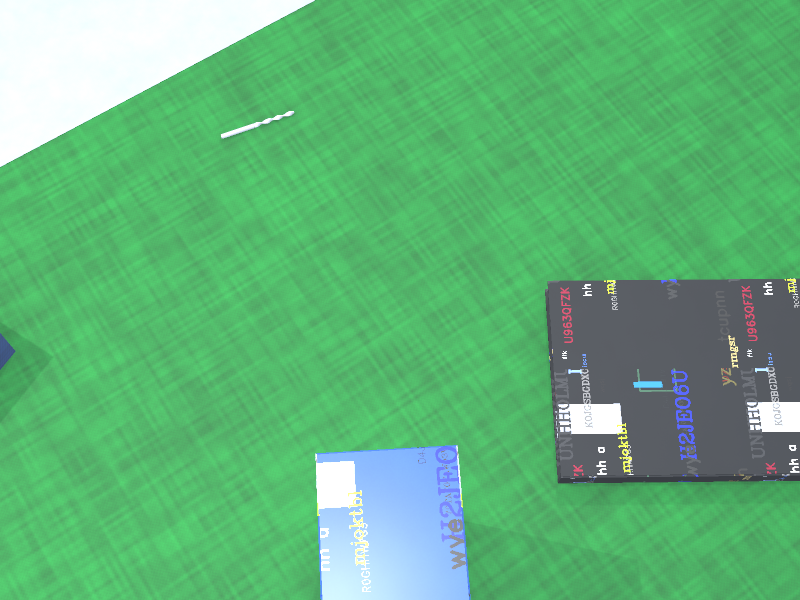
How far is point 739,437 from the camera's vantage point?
71.4 cm

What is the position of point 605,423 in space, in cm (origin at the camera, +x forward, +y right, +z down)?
(71.7, 12.6, 7.6)

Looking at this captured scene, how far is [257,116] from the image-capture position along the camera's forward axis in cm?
81.6

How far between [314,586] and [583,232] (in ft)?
0.955

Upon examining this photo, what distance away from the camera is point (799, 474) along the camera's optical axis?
27.82 inches

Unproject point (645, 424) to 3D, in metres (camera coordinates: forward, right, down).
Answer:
(0.717, 0.150, 0.076)

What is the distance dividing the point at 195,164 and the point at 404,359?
7.92 inches

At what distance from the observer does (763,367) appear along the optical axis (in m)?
0.732

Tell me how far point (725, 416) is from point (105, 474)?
1.254 feet

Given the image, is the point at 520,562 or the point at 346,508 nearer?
the point at 346,508

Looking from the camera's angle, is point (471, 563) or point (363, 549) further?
point (471, 563)

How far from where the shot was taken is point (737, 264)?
77.5cm

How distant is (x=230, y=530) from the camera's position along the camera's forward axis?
70.4cm

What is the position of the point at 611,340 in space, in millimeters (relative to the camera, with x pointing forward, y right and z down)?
(738, 133, 26)

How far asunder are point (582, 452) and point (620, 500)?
0.038 meters

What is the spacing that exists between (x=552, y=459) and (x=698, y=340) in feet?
0.395

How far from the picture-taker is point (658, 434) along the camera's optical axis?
714mm

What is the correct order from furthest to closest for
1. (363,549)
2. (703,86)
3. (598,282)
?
(703,86) → (598,282) → (363,549)

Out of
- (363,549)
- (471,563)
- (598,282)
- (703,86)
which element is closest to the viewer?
(363,549)

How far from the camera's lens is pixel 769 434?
2.346ft

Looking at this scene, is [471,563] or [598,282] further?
[598,282]

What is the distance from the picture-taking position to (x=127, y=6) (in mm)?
1947

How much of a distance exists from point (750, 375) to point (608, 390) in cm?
9.0
